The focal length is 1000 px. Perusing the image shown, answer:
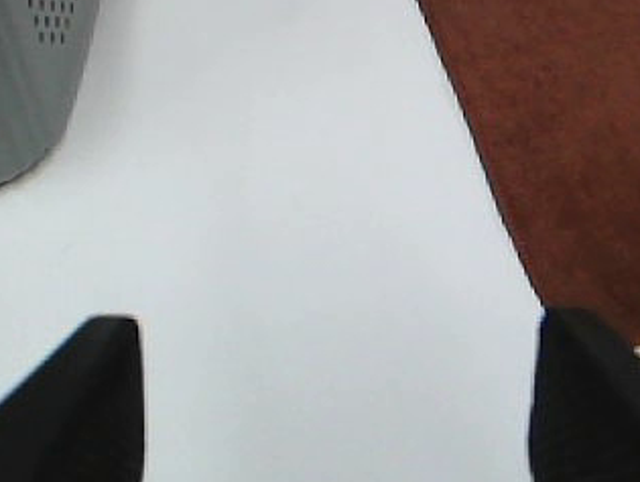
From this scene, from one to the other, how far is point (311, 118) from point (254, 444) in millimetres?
162

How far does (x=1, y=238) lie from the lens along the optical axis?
44.3 cm

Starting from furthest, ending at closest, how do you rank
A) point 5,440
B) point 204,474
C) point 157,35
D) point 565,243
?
point 157,35 > point 565,243 > point 204,474 > point 5,440

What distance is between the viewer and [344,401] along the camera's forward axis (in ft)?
1.297

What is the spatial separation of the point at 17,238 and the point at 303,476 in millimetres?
165

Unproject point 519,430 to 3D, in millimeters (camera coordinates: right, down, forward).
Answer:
(75, 70, 387)

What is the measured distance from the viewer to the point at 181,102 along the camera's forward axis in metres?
0.485

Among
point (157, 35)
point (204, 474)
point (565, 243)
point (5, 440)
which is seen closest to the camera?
point (5, 440)

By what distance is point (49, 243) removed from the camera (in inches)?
17.38

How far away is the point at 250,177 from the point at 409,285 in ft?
0.297

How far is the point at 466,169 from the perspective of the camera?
17.99 inches

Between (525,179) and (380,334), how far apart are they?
4.05 inches

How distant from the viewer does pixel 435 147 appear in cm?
46.5

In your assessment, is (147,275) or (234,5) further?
(234,5)

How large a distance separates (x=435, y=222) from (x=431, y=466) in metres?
0.109

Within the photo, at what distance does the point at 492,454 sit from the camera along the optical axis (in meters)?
0.382

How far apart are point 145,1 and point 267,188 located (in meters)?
0.145

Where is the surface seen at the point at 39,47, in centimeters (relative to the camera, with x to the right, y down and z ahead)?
(-11.9, -8.2, 42.2)

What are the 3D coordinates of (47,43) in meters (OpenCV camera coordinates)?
(-0.119, -0.086, 0.435)

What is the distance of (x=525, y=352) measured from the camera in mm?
405

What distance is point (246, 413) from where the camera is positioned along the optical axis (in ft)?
1.292

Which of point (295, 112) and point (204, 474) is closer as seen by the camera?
point (204, 474)

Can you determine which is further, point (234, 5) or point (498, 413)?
point (234, 5)
